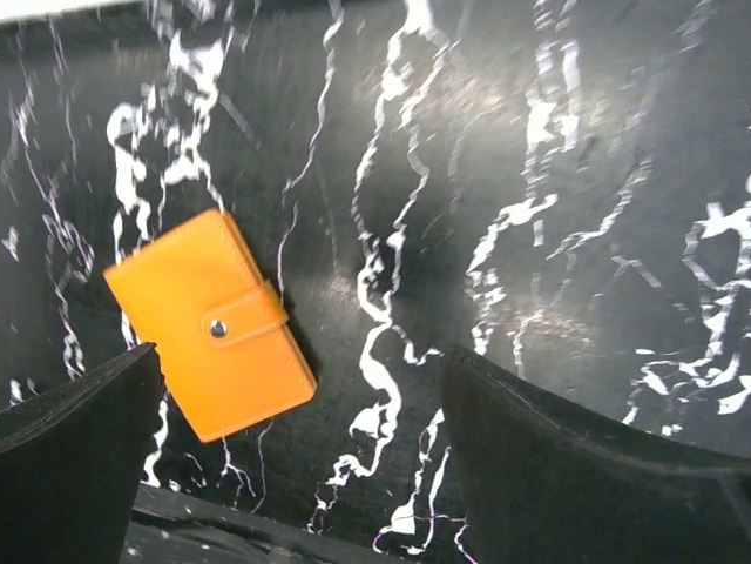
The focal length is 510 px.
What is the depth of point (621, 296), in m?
0.230
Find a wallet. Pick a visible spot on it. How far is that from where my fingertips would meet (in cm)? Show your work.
Where the fingertips would meet: pixel (298, 352), depth ≈ 14.9 cm
Wallet: pixel (202, 306), depth ≈ 25.3 cm
Forward = object depth − fingertip depth = 25.3 − 14.9 = 10.4 cm
Right of the fingertips ≈ -4.9 cm
Down from the fingertips ≈ -1.0 cm
Straight-line distance = √(forward² + right² + down²) = √(10.4² + (-4.9)² + (-1.0)²) = 11.5 cm
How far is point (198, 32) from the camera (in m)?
0.239
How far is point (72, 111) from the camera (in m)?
0.262
